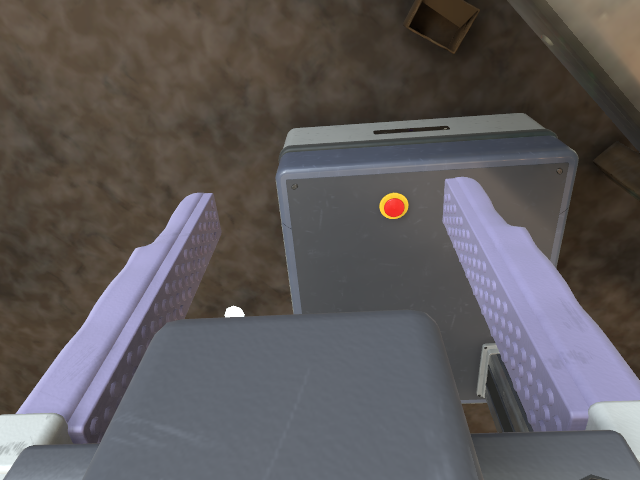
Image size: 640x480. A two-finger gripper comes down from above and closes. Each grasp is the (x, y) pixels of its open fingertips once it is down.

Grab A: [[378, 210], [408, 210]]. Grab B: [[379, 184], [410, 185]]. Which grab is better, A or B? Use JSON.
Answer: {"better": "A", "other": "misses"}

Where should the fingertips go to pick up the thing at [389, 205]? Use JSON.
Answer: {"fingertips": [[369, 203], [418, 209]]}

